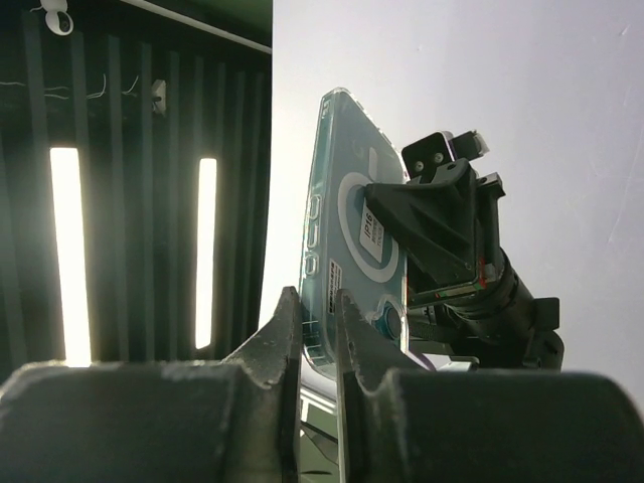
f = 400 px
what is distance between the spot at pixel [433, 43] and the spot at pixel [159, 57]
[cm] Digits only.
265.6
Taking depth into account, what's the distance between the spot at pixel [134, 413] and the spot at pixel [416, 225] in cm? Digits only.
20.0
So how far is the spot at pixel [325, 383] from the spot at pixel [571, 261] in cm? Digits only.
62.7
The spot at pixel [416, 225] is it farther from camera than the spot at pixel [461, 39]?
Nope.
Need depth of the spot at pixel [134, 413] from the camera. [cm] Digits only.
3.2
